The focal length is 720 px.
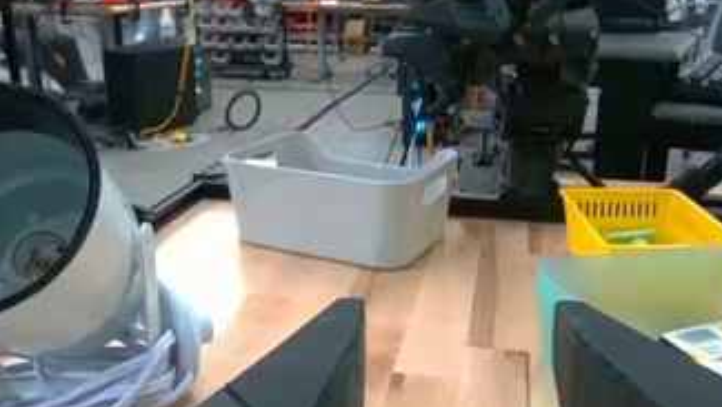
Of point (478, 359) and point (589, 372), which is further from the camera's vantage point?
point (478, 359)

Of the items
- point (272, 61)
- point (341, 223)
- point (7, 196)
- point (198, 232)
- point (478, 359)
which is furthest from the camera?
point (272, 61)

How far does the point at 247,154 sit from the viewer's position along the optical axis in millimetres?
659

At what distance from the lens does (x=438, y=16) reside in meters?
0.611

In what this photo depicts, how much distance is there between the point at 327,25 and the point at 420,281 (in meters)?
3.715

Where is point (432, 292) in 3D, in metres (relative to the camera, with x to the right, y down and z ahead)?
(0.054, 0.066, 0.537)

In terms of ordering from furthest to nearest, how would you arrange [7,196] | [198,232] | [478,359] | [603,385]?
[198,232] > [478,359] > [7,196] > [603,385]

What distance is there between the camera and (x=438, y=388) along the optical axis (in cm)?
42.6

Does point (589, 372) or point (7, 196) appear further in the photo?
point (7, 196)

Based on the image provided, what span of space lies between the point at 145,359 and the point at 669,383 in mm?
344

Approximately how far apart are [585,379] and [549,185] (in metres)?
0.642

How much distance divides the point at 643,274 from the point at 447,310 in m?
0.138

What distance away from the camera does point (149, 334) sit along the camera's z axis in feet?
1.291

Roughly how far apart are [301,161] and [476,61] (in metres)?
0.180

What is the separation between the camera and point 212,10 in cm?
404.4

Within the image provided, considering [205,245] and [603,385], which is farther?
[205,245]

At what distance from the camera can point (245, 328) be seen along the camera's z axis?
1.635ft

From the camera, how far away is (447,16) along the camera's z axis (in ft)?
1.999

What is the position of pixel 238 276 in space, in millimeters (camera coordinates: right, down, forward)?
(-95, 57, 569)

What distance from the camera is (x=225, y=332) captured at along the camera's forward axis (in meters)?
0.497

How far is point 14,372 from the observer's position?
1.271ft

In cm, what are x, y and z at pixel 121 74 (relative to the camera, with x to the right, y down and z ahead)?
(-108.4, -58.4, 331.2)

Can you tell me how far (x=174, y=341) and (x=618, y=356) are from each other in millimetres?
346
